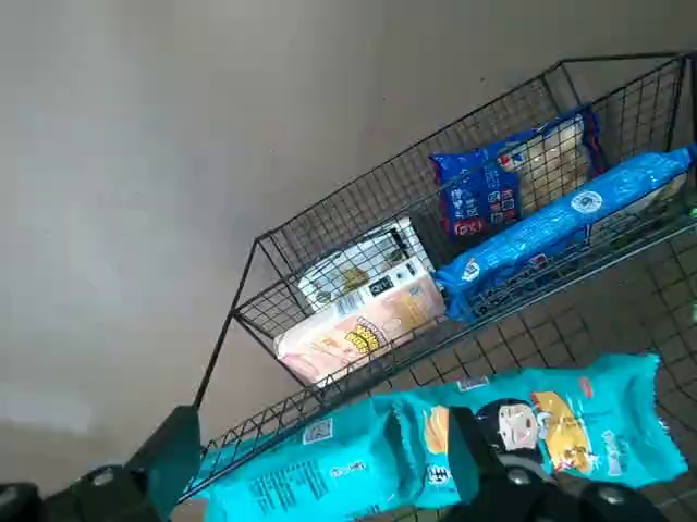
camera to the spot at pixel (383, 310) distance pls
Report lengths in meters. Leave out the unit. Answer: 0.376
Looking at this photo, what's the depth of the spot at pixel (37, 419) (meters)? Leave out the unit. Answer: 0.652
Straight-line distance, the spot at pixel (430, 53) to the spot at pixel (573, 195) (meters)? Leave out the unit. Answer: 0.271
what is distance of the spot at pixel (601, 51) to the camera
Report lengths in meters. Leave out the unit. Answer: 0.500
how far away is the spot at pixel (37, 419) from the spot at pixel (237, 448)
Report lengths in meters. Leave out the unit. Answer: 0.634
